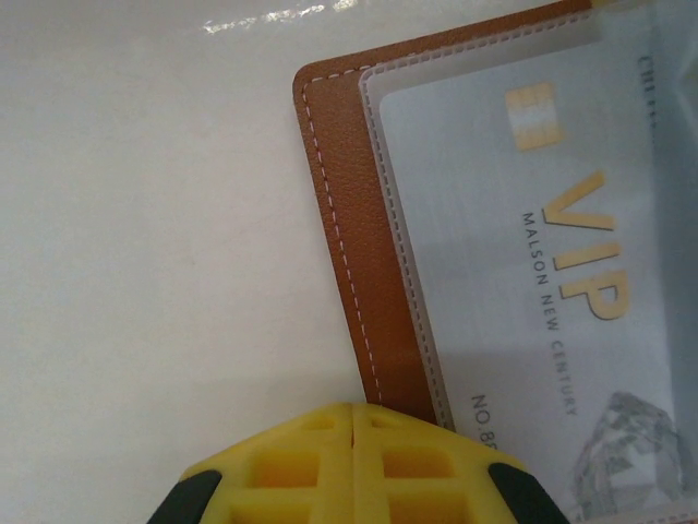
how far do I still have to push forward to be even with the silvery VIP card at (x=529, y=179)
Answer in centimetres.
0.9 cm
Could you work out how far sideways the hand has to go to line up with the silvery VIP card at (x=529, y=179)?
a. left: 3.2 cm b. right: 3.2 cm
b. right: 3.2 cm
